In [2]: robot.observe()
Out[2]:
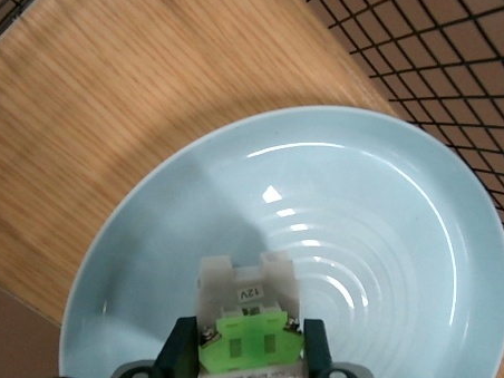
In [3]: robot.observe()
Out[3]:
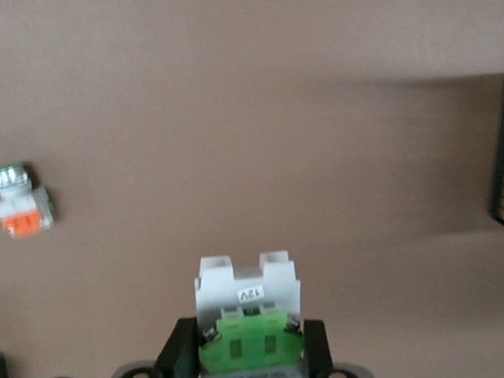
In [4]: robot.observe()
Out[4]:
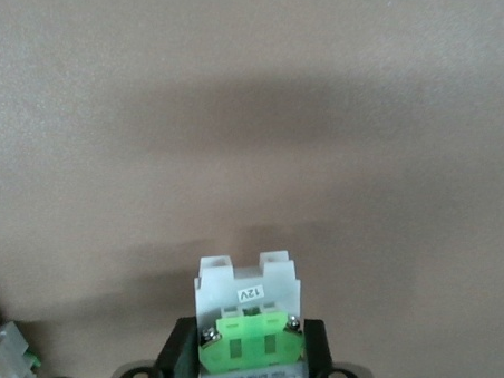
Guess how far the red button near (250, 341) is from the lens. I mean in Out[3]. Roughly 14.6 centimetres from the viewpoint.
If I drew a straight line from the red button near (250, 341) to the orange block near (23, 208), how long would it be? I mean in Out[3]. Best guess: 33.0 centimetres.
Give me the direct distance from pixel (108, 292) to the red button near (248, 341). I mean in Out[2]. Straight line: 5.4 centimetres.
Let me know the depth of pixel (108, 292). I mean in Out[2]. It's 15.8 centimetres away.
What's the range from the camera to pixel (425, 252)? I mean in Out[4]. The depth is 21.6 centimetres.
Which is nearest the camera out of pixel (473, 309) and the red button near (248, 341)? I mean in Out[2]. It's the red button near (248, 341).
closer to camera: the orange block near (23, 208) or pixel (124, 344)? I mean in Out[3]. Going with the orange block near (23, 208).
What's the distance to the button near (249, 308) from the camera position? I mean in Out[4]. 14.9 centimetres.
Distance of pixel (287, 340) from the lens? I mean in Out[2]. Close to 14.5 centimetres.
